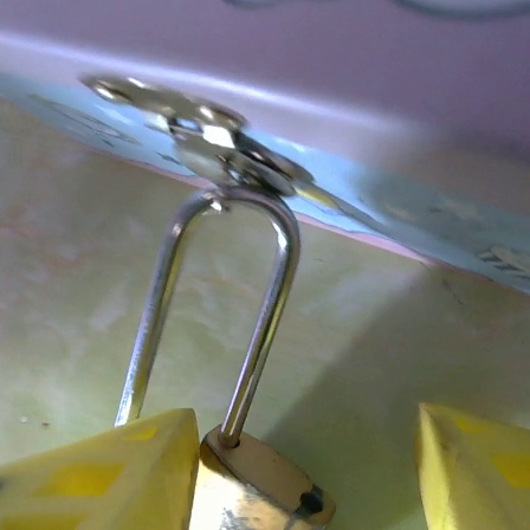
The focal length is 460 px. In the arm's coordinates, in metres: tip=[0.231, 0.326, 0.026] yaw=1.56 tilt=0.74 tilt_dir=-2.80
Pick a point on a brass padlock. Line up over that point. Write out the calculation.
Brass padlock: pixel (253, 490)
Going straight down, the gripper lands at: (324, 420)
Error right in the image ≈ -0.009 m
Error up in the image ≈ -0.011 m
Image right, in the arm's axes = (cos(yaw), sin(yaw)) = (cos(1.56), sin(1.56)) = (0.011, 1.000)
Image up, in the arm's axes = (-sin(yaw), cos(yaw)) = (-1.000, 0.011)
Move = error right * image right + error up * image up = -0.009 * (0.011, 1.000) + (-0.011) * (-1.000, 0.011) = (0.011, -0.009) m
Goal = tip + move = (0.231, 0.326) + (0.011, -0.009) = (0.242, 0.317) m
Length of the move = sqrt(0.011^2 + (-0.009)^2) = 0.014 m
Lined up already (within 0.02 m)? 0.014 < 0.02, so yes
